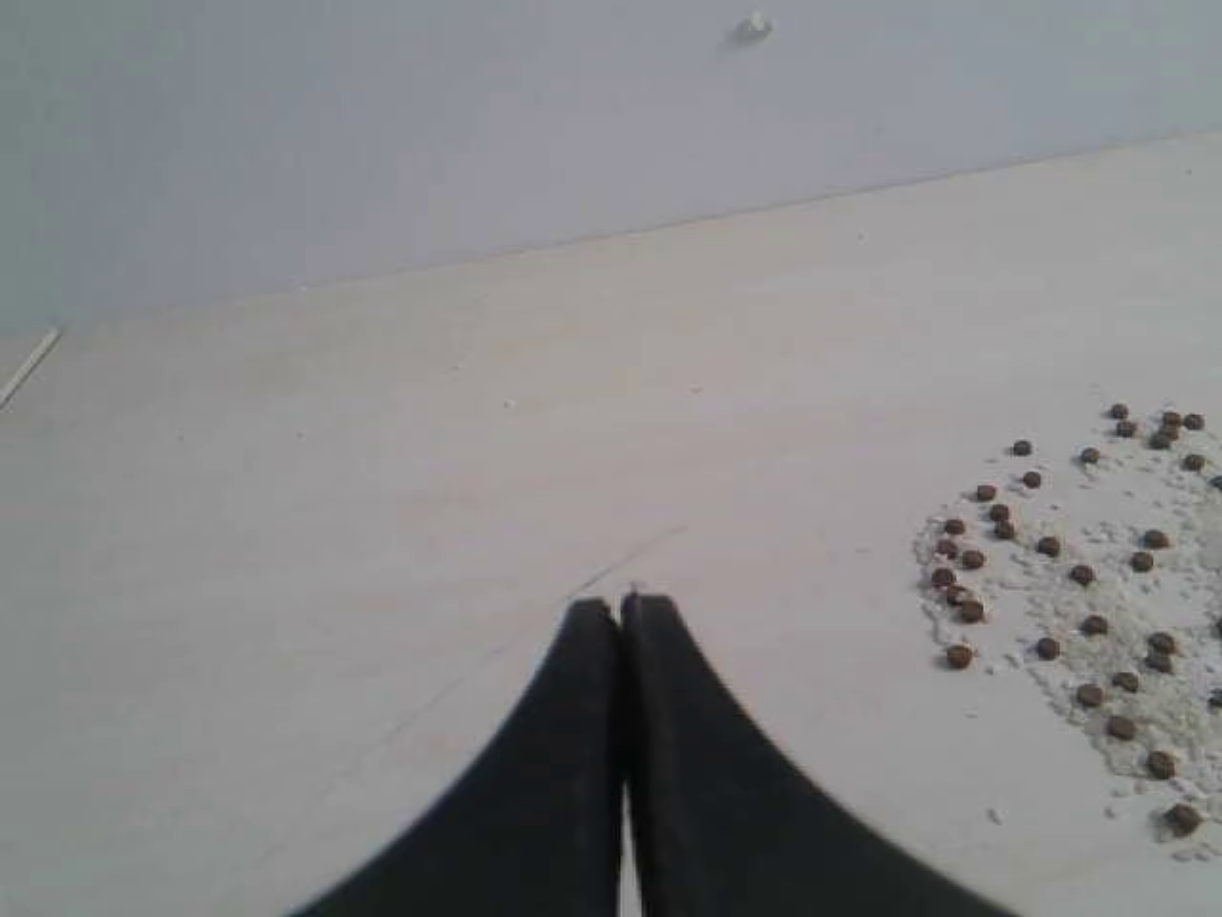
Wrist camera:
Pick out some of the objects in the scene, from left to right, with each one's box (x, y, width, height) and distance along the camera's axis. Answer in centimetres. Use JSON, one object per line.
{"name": "small brown bead", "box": [945, 644, 29, 27], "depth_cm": 33.6}
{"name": "small brown bead", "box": [1075, 684, 29, 25], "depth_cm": 31.5}
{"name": "small brown bead", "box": [1106, 714, 30, 27], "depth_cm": 30.3}
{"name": "small brown bead", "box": [1146, 751, 30, 28], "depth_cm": 29.0}
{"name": "small brown bead", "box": [1165, 802, 38, 35], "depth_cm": 27.7}

